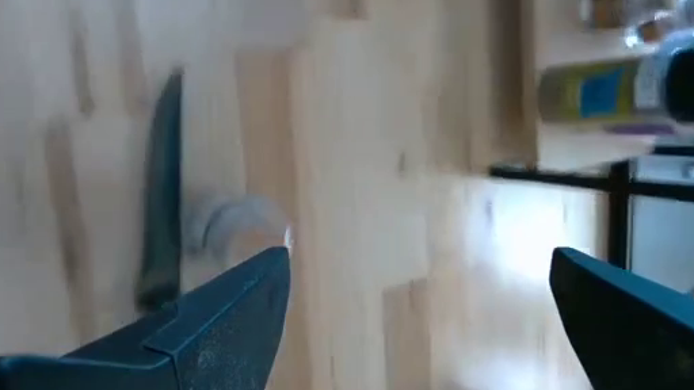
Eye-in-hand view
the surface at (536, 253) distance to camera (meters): 0.399
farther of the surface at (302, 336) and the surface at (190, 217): surface at (302, 336)
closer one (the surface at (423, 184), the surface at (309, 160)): surface at (309, 160)
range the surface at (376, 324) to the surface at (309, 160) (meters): 0.125
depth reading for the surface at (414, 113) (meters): 0.303
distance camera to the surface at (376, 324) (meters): 0.305
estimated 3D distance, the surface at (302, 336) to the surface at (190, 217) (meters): 0.102
